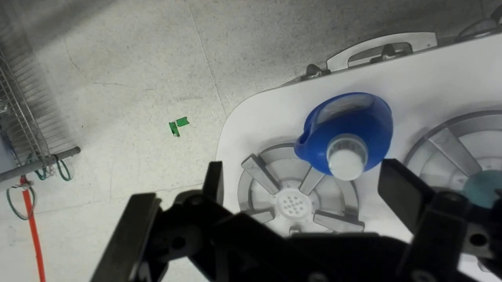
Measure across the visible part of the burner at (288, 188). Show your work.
Physical size ≈ 12.8 cm
Opposite edges: (238, 192), (354, 185)
Apparent size = √((354 - 238)² + (192 - 185)²) = 116 px
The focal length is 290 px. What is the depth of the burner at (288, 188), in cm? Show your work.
Depth = focal length · physical size / apparent size = 290 · 12.8 / 116 = 32.0 cm
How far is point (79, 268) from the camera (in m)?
1.255
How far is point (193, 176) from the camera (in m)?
0.911
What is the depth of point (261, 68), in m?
0.743
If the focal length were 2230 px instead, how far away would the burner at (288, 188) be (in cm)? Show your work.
Depth = focal length · physical size / apparent size = 2230 · 12.8 / 116 = 246.1 cm
